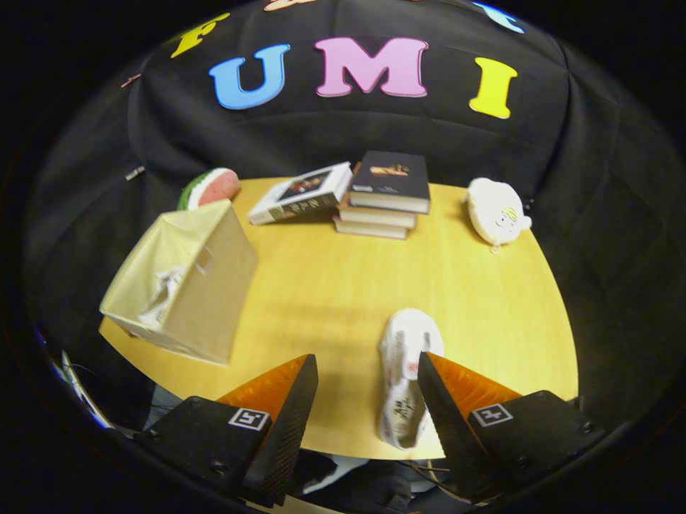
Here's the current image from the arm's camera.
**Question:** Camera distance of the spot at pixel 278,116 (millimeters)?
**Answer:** roughly 671 mm

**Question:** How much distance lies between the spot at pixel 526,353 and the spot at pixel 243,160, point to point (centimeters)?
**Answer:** roughly 110.2 cm

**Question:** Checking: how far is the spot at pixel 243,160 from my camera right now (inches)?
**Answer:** roughly 32.2 in

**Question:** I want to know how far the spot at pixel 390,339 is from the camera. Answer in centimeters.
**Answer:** roughly 30.0 cm

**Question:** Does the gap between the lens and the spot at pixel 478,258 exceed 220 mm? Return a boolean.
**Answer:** true

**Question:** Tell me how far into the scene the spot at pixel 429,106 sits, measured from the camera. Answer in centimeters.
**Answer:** roughly 57.1 cm

